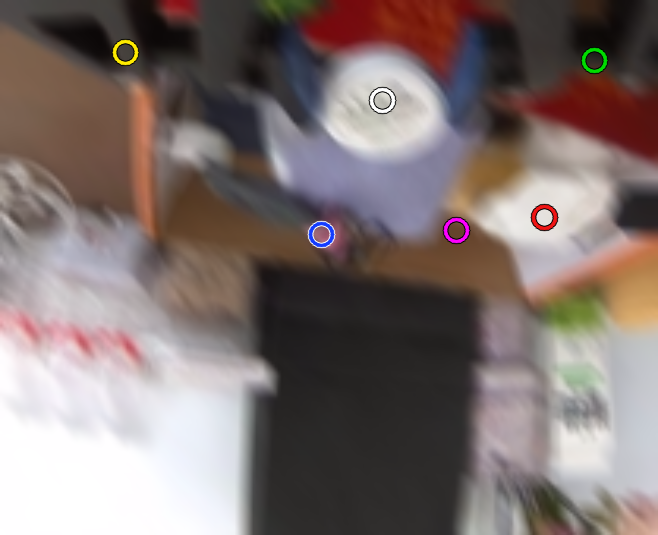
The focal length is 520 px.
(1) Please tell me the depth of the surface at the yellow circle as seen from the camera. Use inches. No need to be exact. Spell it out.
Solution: Three inches
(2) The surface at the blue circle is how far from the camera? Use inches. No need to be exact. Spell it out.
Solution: Eleven inches
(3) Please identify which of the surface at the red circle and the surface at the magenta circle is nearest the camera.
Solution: The surface at the red circle
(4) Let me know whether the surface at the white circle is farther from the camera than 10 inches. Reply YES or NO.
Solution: NO
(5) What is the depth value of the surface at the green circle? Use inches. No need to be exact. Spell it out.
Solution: Three inches
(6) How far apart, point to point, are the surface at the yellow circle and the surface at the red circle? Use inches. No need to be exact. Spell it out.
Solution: Eleven inches
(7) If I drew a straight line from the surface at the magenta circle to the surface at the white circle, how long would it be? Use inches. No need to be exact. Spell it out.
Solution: Thirteen inches
